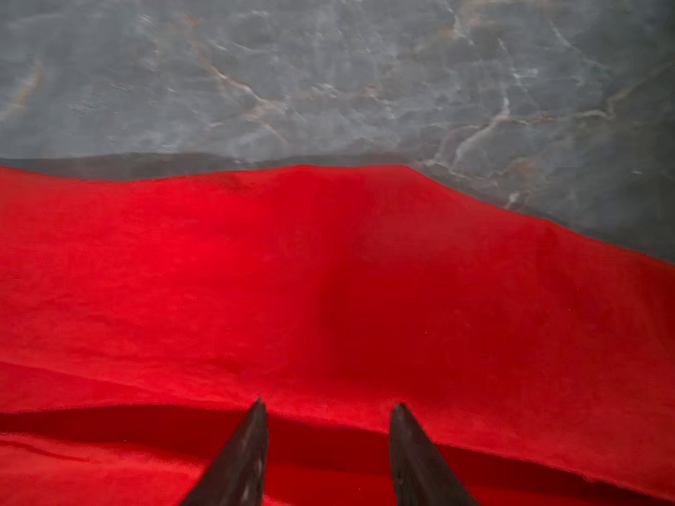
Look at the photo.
Query: In three-dimensional space, how far apart are the point at (187, 74) and the point at (230, 302) (cm)?
Result: 12.8cm
Query: Quick one: depth of the point at (155, 261) (cm)?
Result: 14.7cm
Query: What's the z-distance of the point at (230, 302) from the camera (cm)?
Result: 14.1cm
Query: What's the camera depth reading for the point at (416, 71) (cm)?
Result: 15.2cm
Query: For this image, determine the depth of the point at (187, 74). Report lengths in cm.
Result: 16.4cm
Query: Which one is more in the foreground, the point at (369, 437) or the point at (464, 68)?
Result: the point at (369, 437)
